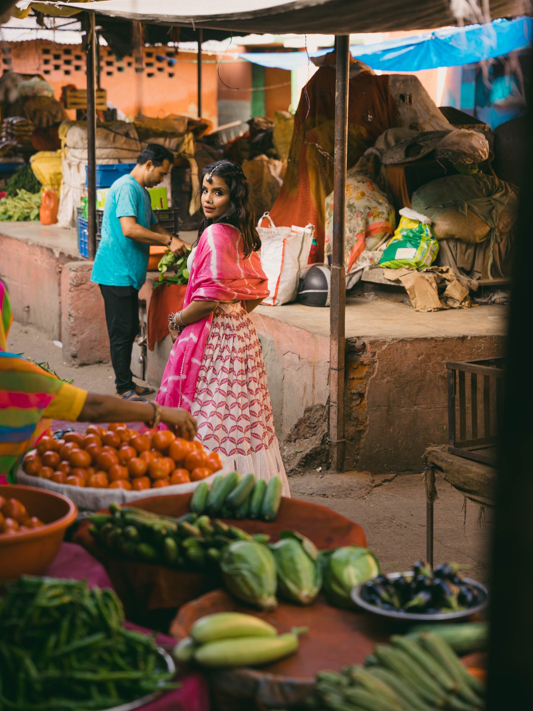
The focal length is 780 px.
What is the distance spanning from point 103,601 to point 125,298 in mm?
5183

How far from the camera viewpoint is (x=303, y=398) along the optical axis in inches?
232

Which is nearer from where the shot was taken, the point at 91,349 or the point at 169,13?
the point at 169,13

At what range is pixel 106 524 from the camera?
2234mm

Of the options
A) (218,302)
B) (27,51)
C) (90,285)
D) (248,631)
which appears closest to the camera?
(248,631)

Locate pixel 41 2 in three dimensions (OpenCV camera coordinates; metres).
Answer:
(-1.73, -2.70, 5.94)

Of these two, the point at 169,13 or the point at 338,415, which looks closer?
the point at 169,13

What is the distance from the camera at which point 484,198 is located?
7055 mm

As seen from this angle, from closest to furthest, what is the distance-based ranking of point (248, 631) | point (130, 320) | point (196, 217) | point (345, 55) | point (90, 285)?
point (248, 631) < point (345, 55) < point (130, 320) < point (90, 285) < point (196, 217)

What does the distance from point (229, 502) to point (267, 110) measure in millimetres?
21223

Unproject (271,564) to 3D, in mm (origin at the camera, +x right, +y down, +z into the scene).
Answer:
(13, 546, 2025)

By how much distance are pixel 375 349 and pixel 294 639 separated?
3.78m

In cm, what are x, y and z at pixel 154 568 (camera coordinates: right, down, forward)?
(-31, 59, 214)

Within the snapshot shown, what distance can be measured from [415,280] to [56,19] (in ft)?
30.6

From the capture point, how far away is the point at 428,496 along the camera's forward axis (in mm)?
4039

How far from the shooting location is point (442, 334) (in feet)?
18.3

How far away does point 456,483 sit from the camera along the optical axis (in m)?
3.84

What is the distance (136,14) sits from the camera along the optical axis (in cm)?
475

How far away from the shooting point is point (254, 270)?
444 cm

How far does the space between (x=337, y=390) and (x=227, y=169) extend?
1.93 meters

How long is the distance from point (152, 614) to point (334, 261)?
3703mm

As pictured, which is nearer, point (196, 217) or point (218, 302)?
point (218, 302)

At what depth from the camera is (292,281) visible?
664 centimetres
